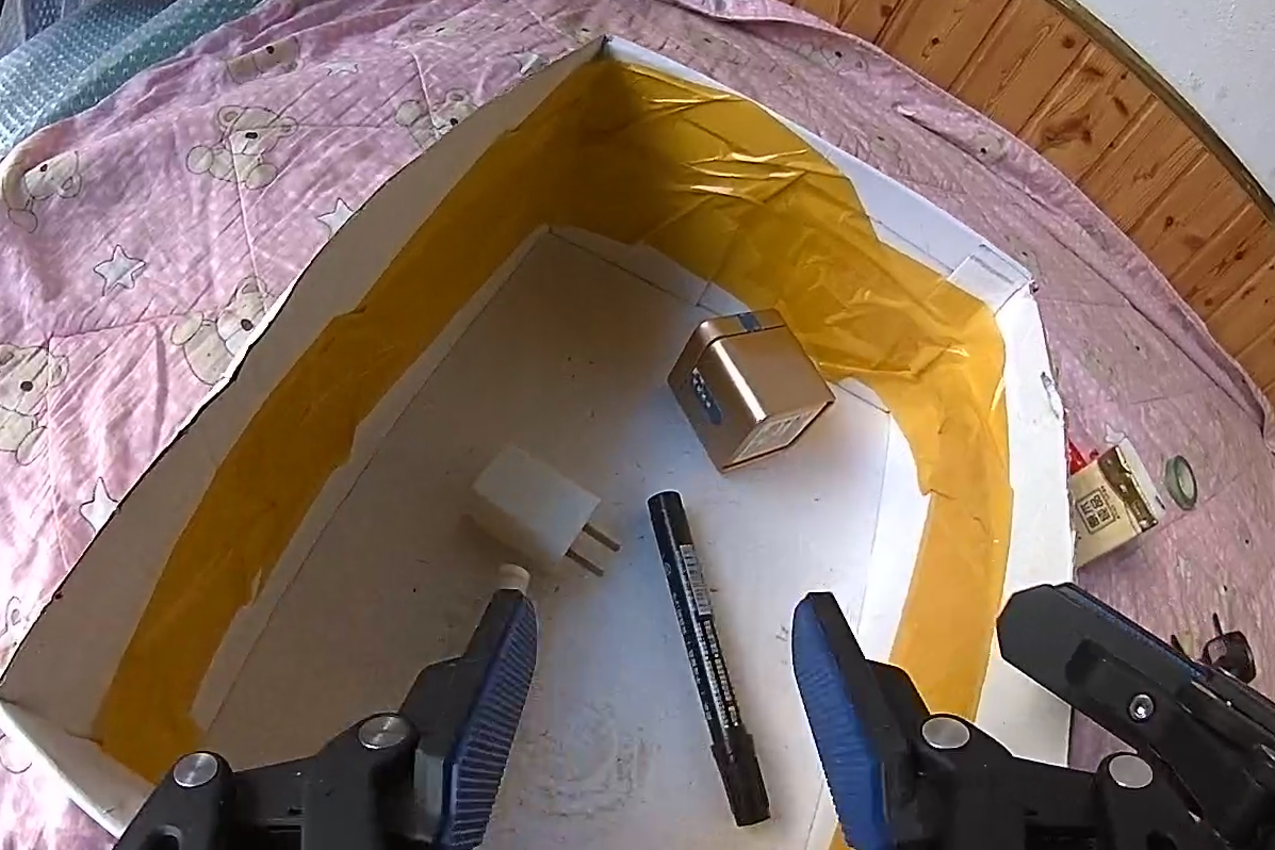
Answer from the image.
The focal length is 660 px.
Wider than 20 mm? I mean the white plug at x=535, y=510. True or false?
true
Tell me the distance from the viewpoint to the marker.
223 mm
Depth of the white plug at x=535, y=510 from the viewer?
232 mm
